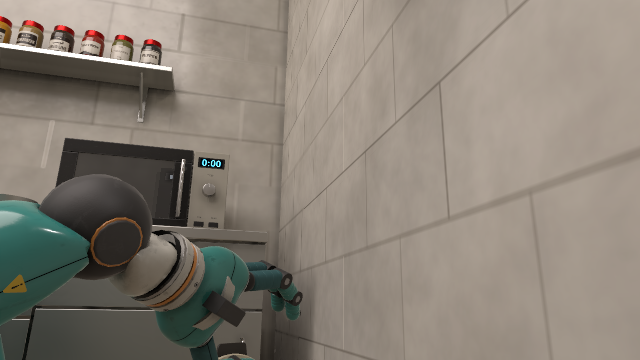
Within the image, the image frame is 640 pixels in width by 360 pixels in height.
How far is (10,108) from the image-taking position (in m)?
1.730

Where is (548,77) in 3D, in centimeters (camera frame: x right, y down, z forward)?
(21.9, -9.8, 41.6)

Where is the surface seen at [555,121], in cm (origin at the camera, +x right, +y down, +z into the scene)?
(21.8, -5.4, 40.3)

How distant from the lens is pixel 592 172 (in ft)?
1.177

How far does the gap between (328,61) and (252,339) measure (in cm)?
79.7

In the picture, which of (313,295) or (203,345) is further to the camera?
(313,295)

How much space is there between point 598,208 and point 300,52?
1.535 meters

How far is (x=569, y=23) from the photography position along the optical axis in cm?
39.7

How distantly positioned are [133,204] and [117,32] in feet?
6.353

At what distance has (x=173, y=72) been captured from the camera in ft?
6.390

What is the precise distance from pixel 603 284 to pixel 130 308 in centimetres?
164.3

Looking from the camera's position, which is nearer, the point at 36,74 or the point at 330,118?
the point at 330,118

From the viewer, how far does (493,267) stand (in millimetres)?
471

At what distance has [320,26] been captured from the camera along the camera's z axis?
1.431 metres

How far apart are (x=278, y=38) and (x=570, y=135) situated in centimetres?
191.8

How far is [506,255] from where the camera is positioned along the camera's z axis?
0.452 metres

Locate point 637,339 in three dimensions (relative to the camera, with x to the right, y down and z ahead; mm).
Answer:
(227, 114, 310)

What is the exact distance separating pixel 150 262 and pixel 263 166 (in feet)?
5.408

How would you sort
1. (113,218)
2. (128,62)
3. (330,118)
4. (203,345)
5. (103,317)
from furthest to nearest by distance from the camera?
(128,62) → (330,118) → (103,317) → (203,345) → (113,218)

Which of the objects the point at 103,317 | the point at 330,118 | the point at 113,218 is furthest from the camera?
the point at 330,118

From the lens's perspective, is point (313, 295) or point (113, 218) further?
point (313, 295)

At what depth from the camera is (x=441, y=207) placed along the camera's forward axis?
587mm

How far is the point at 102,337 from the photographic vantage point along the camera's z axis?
3.280ft
